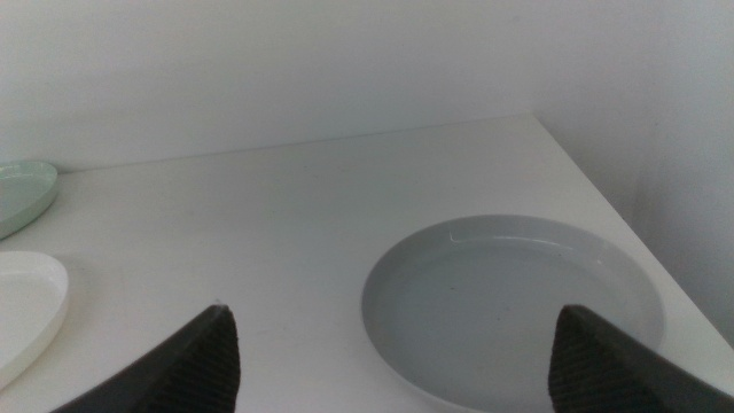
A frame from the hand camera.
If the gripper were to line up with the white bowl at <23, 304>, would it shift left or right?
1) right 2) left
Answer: 2
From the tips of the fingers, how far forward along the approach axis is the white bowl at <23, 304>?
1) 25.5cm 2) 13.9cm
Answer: 1
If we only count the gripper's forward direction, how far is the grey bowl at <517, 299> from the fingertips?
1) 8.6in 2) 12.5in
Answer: 1
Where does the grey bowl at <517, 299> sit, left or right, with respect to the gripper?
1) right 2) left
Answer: 1
